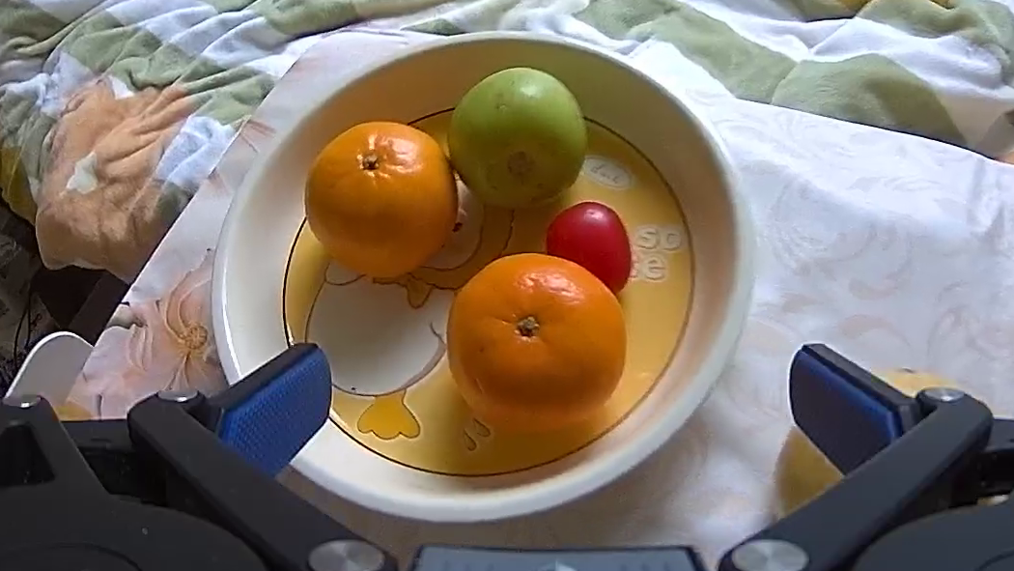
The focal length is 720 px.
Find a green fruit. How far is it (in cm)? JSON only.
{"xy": [518, 134], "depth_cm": 25.2}
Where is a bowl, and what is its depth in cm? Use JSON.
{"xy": [726, 185], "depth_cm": 24.6}
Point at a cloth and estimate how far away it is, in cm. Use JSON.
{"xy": [982, 263], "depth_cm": 25.0}
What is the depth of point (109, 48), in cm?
66.6
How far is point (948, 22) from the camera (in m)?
0.481
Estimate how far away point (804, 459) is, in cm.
17.9
